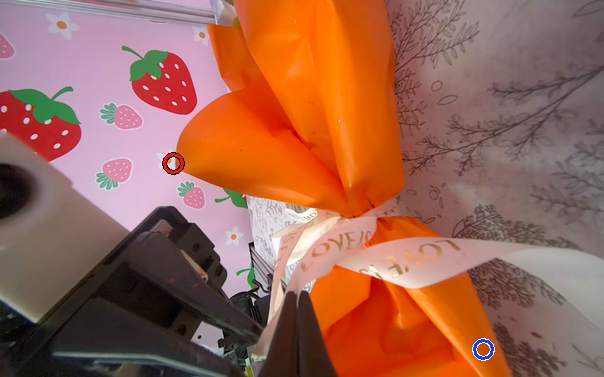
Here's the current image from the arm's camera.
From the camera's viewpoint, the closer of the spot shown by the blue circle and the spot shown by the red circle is the spot shown by the blue circle.
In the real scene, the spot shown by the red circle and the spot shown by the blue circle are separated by 75.3 centimeters, point to point.
